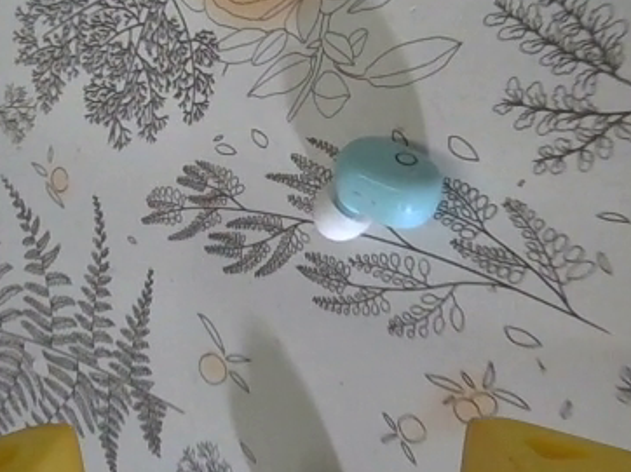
Input: To come in line with the gripper, should the light blue earbud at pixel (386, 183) be moved right or left in this photo?
Output: Left
Input: In the image, which vertical direction moves the gripper away from the light blue earbud?
Output: Down
